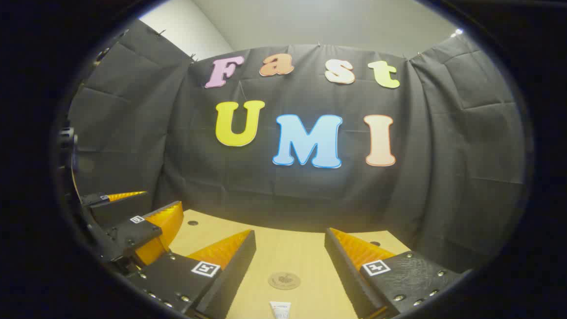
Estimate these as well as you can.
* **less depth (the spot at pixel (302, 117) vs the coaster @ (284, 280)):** The coaster @ (284, 280).
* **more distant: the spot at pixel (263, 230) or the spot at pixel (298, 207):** The spot at pixel (298, 207).
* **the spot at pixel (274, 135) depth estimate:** 837 mm.
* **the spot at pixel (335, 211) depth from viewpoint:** 731 mm.
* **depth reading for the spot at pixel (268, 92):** 875 mm.
